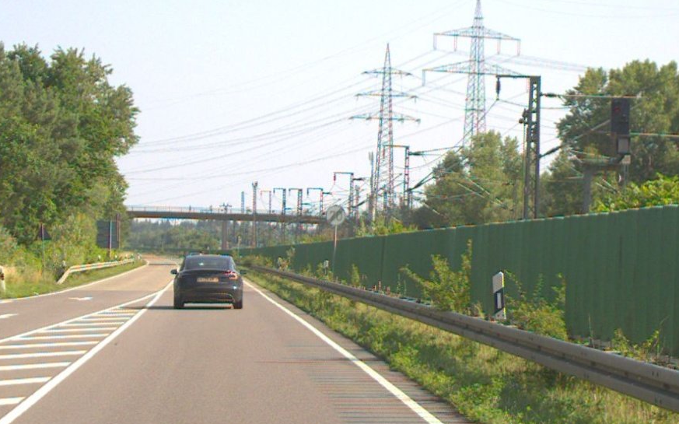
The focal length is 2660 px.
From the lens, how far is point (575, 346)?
84.9 ft

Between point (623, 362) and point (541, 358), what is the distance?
7.47m

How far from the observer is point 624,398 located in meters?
23.9

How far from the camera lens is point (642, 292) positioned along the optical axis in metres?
23.9

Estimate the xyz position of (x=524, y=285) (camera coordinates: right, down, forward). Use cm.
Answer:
(218, 86, 3144)

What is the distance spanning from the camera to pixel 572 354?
2627 centimetres

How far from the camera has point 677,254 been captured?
71.8ft

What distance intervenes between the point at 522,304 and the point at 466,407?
208 inches

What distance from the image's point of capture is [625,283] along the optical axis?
25165 mm

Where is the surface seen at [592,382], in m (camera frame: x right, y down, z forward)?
(2.48, 1.66, 26.18)

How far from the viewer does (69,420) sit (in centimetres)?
2342

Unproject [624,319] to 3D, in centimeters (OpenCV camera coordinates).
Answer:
(266, 100, 2500)

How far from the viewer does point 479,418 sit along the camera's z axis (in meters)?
24.2

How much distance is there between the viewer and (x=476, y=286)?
123ft
